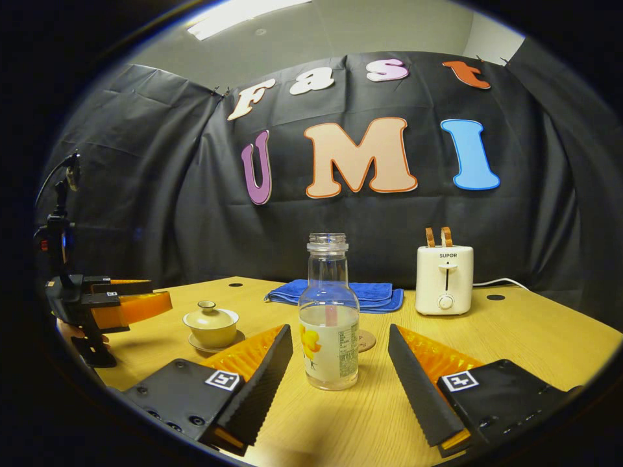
the spot at (501, 343) z distance from camera ... 6.7 inches
the spot at (333, 353) z distance from camera ... 6.5 inches
the spot at (291, 168) z distance from camera ... 30.0 inches
the spot at (183, 239) z distance from camera ... 39.7 inches
the spot at (468, 235) z distance from camera ... 19.2 inches
the spot at (180, 208) z distance from camera ... 40.8 inches
viewer distance to the spot at (452, 207) ... 20.1 inches
the spot at (452, 207) / the spot at (468, 235) distance ... 4.4 inches
